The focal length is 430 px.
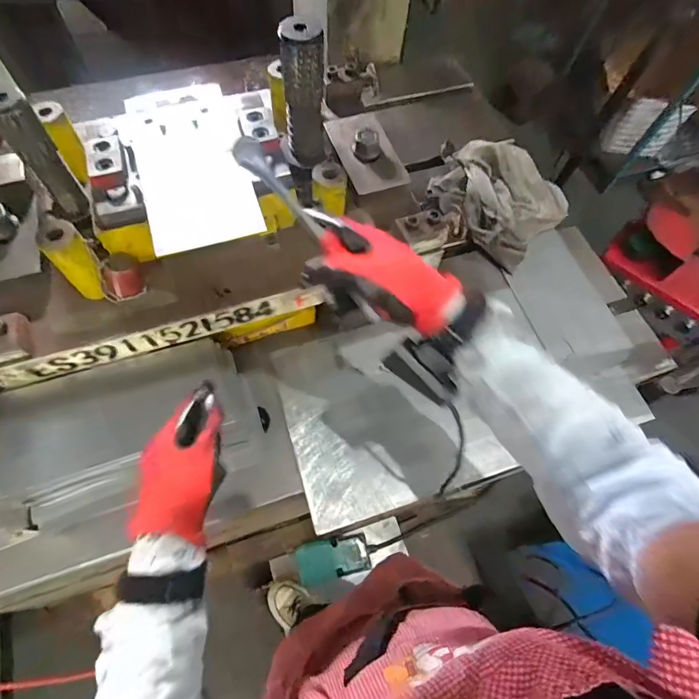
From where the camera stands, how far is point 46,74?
1.696 m

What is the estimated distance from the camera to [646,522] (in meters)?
0.290

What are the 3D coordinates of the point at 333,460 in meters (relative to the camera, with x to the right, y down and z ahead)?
(-0.022, 0.148, 0.582)

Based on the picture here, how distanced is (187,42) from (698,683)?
2.236 m

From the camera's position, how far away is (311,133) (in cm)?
53.2

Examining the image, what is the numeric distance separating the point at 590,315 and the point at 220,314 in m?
0.573

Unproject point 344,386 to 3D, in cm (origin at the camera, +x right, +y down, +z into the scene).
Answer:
(-0.8, 5.3, 63.2)

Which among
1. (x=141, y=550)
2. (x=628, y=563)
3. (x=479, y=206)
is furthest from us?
(x=479, y=206)

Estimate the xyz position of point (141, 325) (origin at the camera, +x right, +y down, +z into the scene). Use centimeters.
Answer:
(-25.7, -3.0, 52.5)

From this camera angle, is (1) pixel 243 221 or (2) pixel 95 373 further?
(2) pixel 95 373

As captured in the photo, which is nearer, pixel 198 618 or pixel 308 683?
pixel 198 618

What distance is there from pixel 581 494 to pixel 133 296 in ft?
1.645

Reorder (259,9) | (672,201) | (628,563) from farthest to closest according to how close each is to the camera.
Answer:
(672,201)
(259,9)
(628,563)

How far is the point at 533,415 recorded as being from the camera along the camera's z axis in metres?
0.354

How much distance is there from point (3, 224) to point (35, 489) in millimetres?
324

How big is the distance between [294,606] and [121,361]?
93.8 cm

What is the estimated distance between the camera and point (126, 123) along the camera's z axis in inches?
20.90

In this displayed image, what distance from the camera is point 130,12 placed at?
5.369ft

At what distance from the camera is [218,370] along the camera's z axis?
1.893ft

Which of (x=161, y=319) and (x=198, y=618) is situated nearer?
(x=198, y=618)

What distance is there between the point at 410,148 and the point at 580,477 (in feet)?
2.845

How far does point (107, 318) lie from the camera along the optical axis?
505 millimetres

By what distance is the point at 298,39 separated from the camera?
1.440ft
